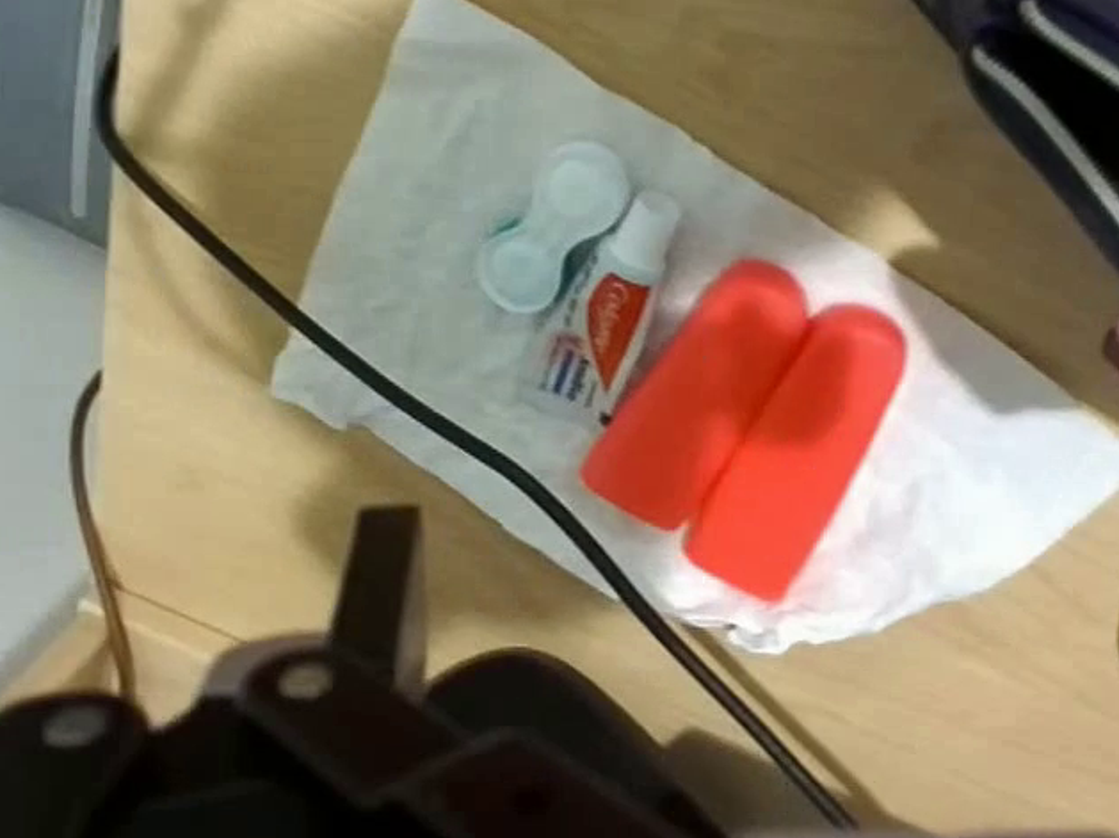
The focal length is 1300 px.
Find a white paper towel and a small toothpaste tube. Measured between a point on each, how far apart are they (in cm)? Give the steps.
White paper towel: at (995, 459), depth ≈ 43.8 cm
Small toothpaste tube: at (591, 335), depth ≈ 45.3 cm
Gap across the image ≈ 14.2 cm
Depth gap = 45.3 − 43.8 = 1.5 cm
Total distance = √(gap across the image² + depth gap²) = √(14.2² + 1.5²) = 14.3 cm
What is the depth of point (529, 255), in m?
0.442
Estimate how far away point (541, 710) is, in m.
0.536
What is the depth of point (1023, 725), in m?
0.497
